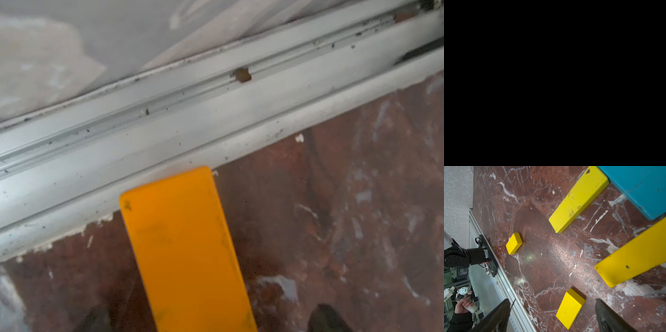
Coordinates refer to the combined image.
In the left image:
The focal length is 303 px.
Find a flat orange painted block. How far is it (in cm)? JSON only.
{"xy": [178, 227], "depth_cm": 9.0}
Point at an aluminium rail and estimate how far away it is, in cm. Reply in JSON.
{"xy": [61, 158], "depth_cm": 13.9}
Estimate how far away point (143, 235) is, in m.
0.09
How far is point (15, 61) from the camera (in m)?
0.10
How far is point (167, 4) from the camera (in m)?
0.10
